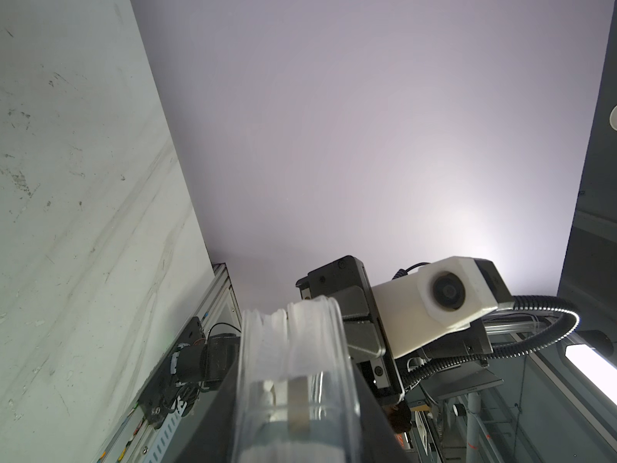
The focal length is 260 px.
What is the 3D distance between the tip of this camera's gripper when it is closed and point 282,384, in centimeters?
2.4

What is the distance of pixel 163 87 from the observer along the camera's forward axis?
61.8 centimetres

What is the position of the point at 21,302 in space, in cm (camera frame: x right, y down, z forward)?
(-31.4, 7.3, 26.9)

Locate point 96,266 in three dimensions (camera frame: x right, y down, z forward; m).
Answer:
(-0.307, 0.048, 0.363)

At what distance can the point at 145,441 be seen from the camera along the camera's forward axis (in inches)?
16.11

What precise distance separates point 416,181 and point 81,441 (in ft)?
2.491

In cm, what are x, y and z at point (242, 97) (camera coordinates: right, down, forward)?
(-16.1, -30.4, 62.2)

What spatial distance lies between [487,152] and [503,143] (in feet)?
0.119

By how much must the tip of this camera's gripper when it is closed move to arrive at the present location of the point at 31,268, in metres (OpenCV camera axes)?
(-0.312, -0.010, 0.185)

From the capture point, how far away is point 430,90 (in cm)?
60.3

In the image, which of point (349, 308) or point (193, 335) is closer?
point (349, 308)

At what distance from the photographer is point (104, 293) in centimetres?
37.0

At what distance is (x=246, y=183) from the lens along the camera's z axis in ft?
2.289

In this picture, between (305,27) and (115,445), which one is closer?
(115,445)

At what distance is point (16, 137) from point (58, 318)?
0.205 m

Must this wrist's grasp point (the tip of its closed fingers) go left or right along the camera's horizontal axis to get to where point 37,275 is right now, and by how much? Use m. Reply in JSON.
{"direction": "left", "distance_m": 0.310}

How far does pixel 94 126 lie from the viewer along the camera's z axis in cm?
38.9

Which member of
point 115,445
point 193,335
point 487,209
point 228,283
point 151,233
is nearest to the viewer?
point 115,445

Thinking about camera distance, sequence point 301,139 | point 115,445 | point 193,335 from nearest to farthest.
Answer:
point 115,445
point 193,335
point 301,139

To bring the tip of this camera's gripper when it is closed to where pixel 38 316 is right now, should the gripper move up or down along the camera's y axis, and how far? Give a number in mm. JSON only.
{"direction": "down", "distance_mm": 42}

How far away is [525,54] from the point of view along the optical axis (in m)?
0.572

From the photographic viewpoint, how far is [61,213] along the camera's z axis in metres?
0.322

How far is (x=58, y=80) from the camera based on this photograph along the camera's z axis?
33.9cm

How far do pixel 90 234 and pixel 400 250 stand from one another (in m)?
0.694

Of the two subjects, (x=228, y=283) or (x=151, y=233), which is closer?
(x=151, y=233)

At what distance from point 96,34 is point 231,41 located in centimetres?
26.5
